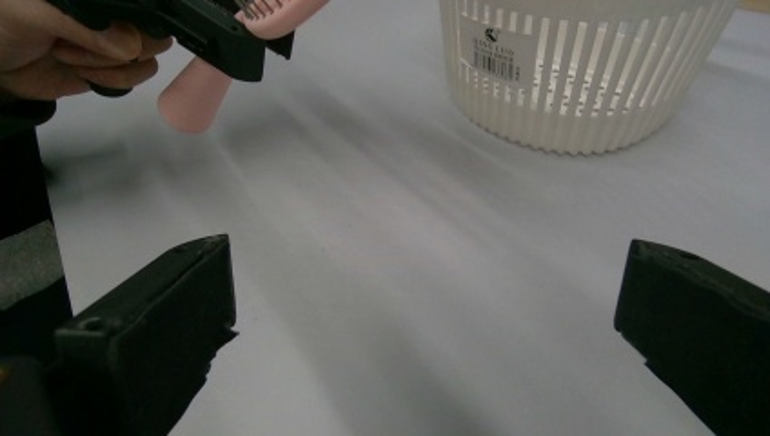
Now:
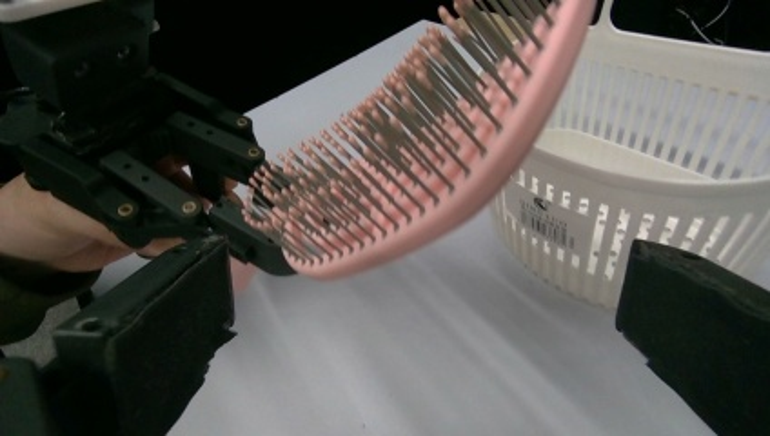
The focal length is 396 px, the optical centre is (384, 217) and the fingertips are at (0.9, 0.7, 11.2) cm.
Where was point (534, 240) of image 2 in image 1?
[485, 85]
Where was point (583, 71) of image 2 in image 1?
out of view
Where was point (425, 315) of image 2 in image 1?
[381, 166]
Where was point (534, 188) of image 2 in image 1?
[486, 16]
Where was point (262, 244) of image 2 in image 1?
[225, 32]
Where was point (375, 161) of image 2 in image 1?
out of view
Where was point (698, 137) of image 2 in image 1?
out of view
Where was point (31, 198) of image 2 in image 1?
out of view
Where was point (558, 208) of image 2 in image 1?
[506, 34]
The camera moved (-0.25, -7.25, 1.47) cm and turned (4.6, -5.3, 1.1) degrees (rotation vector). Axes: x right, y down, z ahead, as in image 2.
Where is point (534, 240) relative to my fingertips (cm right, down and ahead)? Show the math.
In image 1: (485, 85)
Lens distortion: small
Without the rotation = (485, 85) rotated by (-4.6, 5.3, -1.1) degrees = (520, 114)
Shift in y = 114 - 240 = -126 px
Pixels from centre = 114 - 217 = -103 px
Depth = (focal length · move down - pixels from centre · move ahead) / shift = (396 · (-7.25) - (-103) · 1.47) / (-126) = (-2871 - (-151.41)) / (-126) = -2719.59 / (-126) = 21.6 cm
Right of the camera = (x - centre x) · depth / focal length = (534 - 384) · 21.6 / 396 = 8.2 cm
Down from the camera = (y - centre y) · depth / focal length = (240 - 217) · 21.6 / 396 = 1.3 cm
Offset = (right, down, depth) - fingertips = (8.2, 1.3, 21.6) - (0.9, 0.7, 11.2) = (7.3, 0.6, 10.4) cm
Between the fingers? no
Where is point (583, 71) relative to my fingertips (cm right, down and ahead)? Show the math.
In image 1: out of view, so can't triangulate
Depth ≈ 24.5 cm
Right of the camera ≈ 12.5 cm
Down from the camera ≈ -9.1 cm
Offset = (right, down, depth) - fingertips = (12.5, -9.1, 24.5) - (0.9, 0.7, 11.2) = (11.6, -9.8, 13.3) cm
Between the fingers? no
